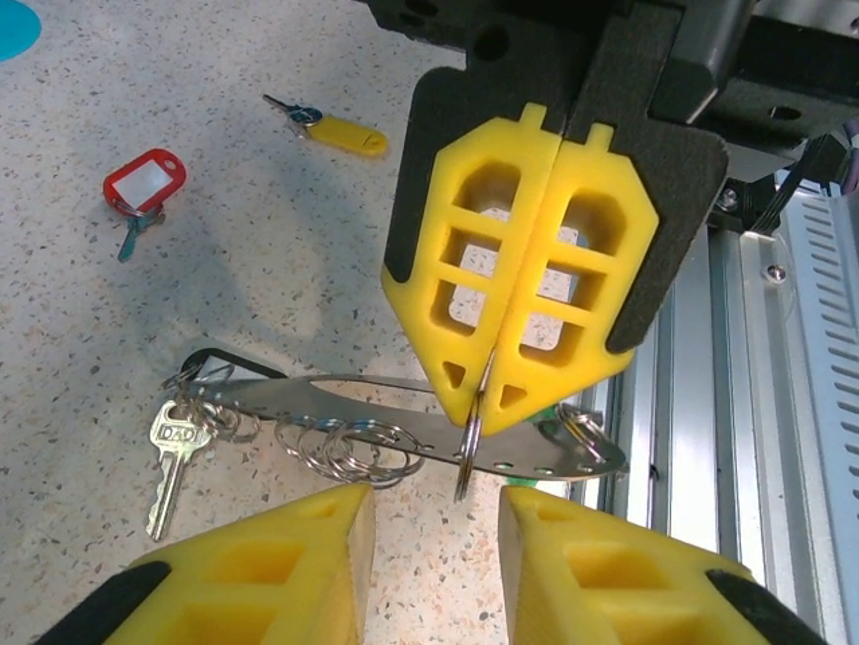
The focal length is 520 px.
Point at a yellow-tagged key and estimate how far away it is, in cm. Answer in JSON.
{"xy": [336, 132], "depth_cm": 30.4}
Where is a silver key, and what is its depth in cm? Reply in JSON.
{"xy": [172, 457], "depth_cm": 20.0}
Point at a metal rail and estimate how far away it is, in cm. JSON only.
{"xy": [805, 336], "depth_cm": 27.3}
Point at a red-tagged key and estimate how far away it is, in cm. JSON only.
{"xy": [145, 182], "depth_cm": 25.5}
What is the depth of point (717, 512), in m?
0.219
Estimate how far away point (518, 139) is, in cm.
8.6
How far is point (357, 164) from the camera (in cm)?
29.7
